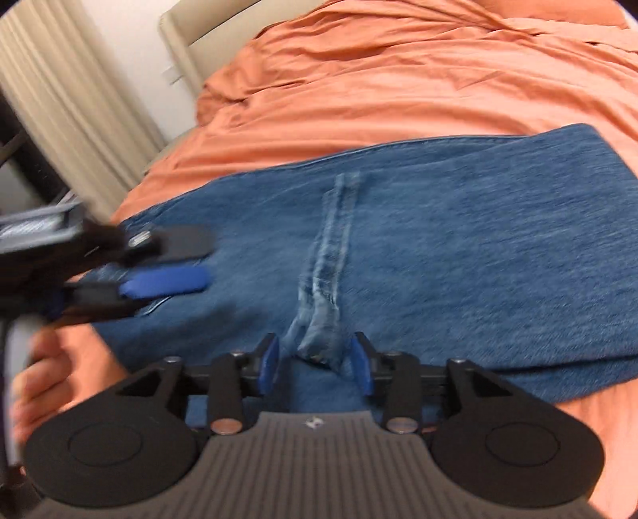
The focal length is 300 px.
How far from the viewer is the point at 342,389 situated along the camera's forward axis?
155mm

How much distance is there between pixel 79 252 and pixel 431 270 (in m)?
0.200

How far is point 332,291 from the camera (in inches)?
8.05

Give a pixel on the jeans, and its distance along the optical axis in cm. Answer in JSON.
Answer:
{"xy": [478, 260], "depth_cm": 17.1}

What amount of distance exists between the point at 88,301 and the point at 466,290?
0.244m

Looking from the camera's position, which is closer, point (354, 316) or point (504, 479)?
point (504, 479)

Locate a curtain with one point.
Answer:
(71, 80)

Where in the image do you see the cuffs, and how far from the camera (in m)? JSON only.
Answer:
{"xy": [327, 272], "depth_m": 0.218}

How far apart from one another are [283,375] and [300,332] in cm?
3.0

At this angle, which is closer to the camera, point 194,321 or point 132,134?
point 194,321

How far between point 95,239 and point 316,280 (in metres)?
0.149

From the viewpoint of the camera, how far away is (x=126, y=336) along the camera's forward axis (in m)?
0.244

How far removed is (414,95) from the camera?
1.187ft

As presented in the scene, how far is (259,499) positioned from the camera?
0.037 metres

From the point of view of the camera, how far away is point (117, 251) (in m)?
0.122

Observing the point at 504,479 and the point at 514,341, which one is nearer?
the point at 504,479

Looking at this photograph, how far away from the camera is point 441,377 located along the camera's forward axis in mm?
83

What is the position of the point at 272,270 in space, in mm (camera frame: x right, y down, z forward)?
(-36, 1, 246)

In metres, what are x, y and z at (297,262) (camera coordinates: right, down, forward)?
(-0.016, -0.005, 0.240)

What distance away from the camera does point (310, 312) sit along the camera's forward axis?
0.195 metres
